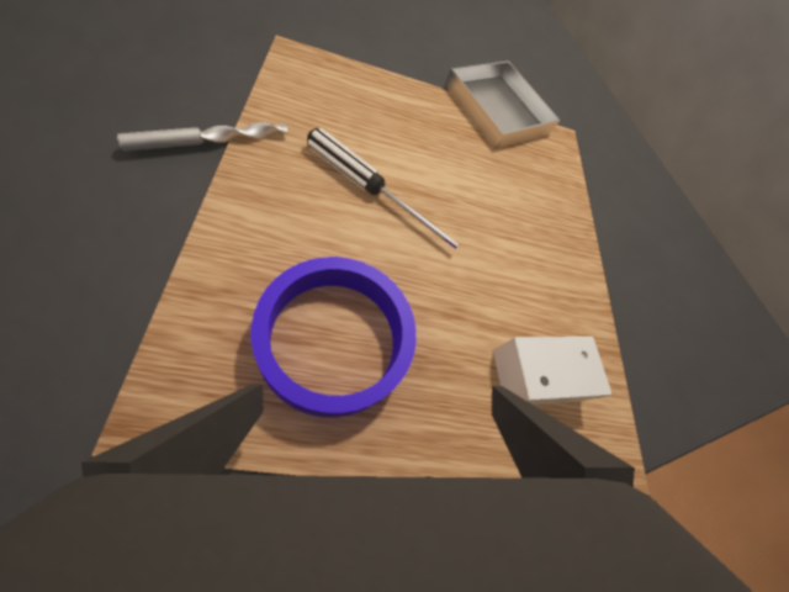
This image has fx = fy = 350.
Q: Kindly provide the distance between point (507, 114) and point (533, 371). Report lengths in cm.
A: 28cm
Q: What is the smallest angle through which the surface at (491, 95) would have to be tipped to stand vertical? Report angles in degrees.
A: 90 deg
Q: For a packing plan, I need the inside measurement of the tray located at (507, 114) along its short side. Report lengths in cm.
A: 8cm
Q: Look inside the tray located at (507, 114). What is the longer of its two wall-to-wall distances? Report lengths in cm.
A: 9cm
